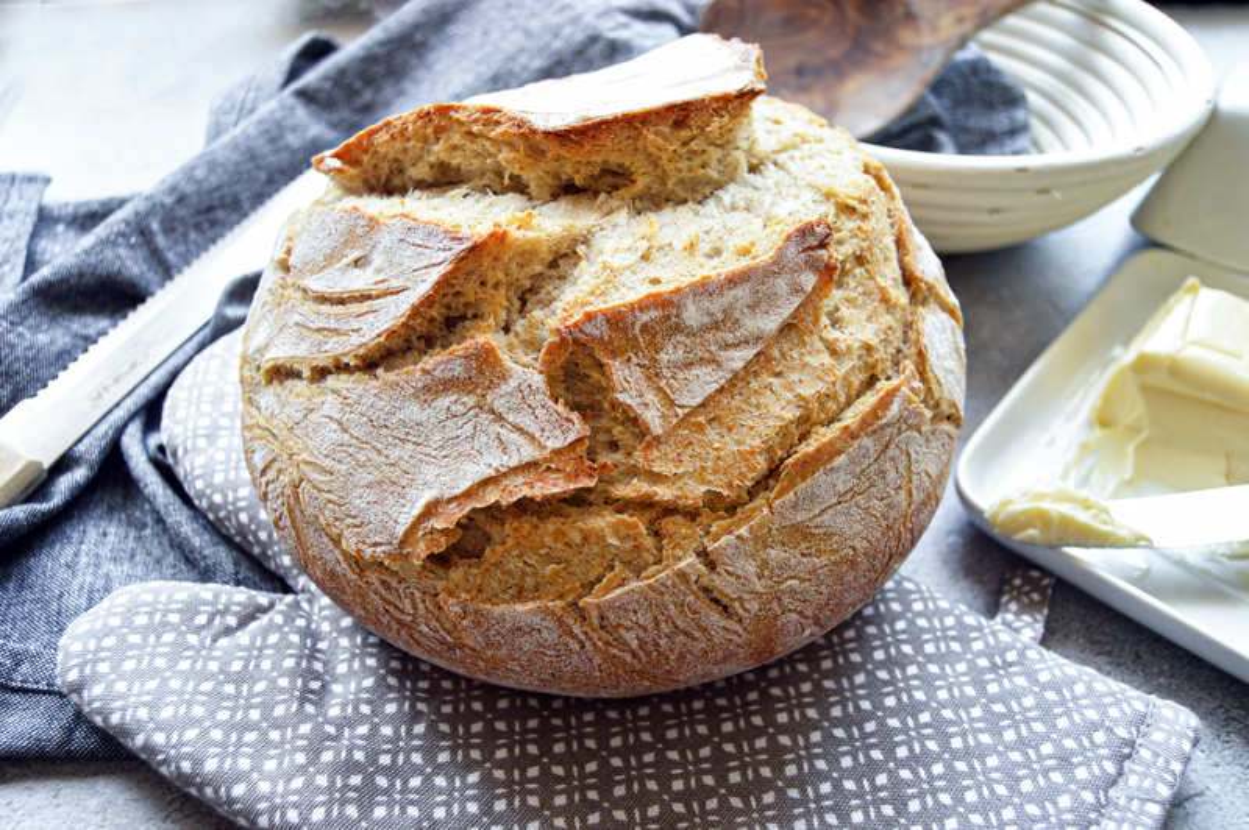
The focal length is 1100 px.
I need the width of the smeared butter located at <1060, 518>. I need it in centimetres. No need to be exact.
The width of the smeared butter located at <1060, 518> is 2 cm.
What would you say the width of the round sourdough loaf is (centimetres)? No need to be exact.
From the image, the width of the round sourdough loaf is estimated at 21 cm.
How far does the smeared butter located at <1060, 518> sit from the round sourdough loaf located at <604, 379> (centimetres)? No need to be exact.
Going straight from the round sourdough loaf located at <604, 379> to the smeared butter located at <1060, 518> covers 17 cm.
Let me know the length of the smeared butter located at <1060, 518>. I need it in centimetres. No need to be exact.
Tip to tip, the smeared butter located at <1060, 518> measures about 5 cm.
